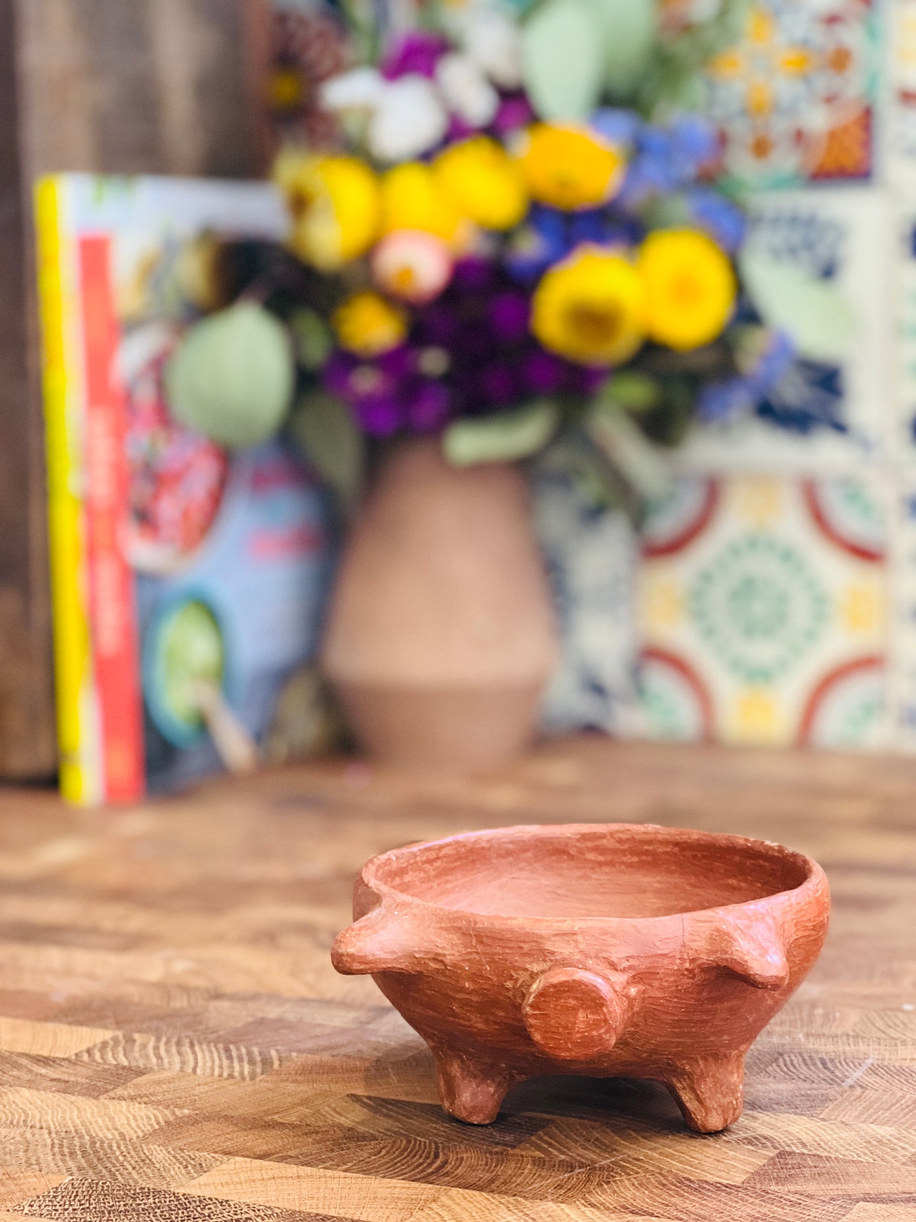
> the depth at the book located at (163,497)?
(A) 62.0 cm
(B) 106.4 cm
B
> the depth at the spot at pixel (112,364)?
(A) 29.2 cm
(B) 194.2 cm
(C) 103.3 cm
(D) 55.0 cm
C
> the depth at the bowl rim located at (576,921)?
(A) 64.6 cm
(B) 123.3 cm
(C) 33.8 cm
A
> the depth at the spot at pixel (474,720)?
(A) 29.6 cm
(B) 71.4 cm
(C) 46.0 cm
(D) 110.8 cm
D
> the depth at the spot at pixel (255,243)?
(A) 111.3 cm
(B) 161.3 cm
A
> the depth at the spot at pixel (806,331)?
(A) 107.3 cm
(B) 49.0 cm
A
